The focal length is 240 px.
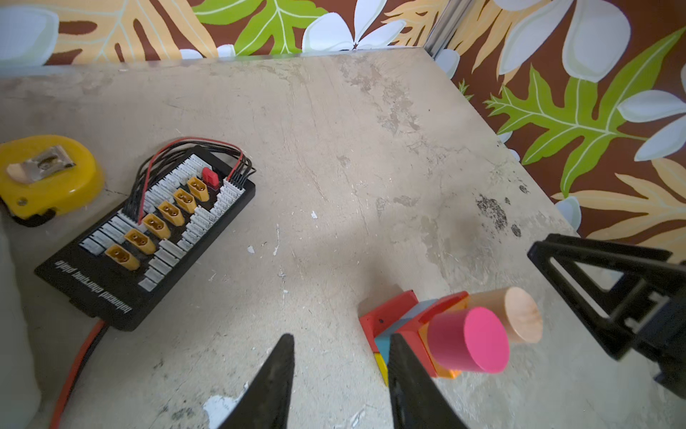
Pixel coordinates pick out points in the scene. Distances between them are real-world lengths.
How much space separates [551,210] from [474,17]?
1.287ft

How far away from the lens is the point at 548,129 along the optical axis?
0.458 metres

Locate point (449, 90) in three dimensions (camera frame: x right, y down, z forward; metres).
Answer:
(0.213, -0.224, 0.474)

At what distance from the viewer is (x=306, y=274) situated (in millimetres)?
229

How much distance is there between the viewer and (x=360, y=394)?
7.95 inches

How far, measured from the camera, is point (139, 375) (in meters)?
0.163

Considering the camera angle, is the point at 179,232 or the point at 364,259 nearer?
the point at 179,232

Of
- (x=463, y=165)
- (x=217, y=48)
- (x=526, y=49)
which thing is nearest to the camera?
(x=217, y=48)

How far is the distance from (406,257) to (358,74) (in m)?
0.292

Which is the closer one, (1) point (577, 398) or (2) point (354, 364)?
(2) point (354, 364)

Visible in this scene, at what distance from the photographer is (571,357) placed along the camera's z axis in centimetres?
29.4

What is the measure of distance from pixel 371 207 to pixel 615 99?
435 mm

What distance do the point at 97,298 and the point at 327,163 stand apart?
0.742 feet

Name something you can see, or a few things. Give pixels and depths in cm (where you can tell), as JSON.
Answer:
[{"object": "black connector board", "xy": [148, 237], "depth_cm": 18.7}, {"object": "yellow tape measure", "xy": [48, 178]}, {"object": "pink cylinder", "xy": [468, 340], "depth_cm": 12.3}]

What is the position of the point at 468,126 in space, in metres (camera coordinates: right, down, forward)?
(0.233, -0.147, 0.441)

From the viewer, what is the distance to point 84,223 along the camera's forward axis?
0.187 metres

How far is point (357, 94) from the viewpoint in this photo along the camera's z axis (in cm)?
37.4

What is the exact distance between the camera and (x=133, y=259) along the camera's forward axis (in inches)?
6.74
